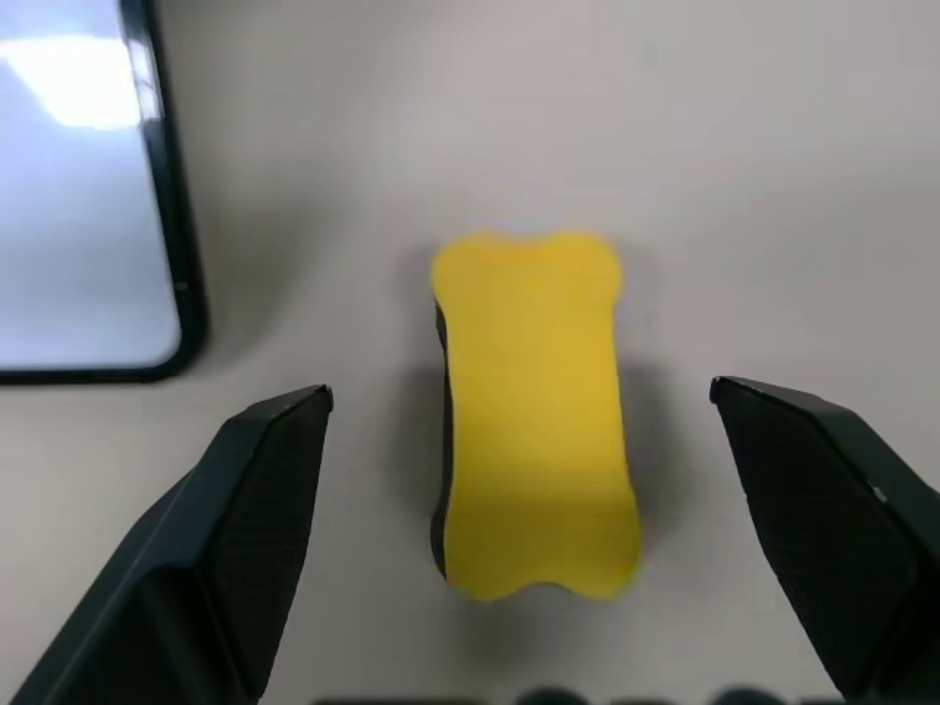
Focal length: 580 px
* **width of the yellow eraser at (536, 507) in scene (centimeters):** 3.1
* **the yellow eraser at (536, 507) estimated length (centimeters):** 6.0
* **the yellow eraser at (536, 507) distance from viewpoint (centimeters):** 10.0
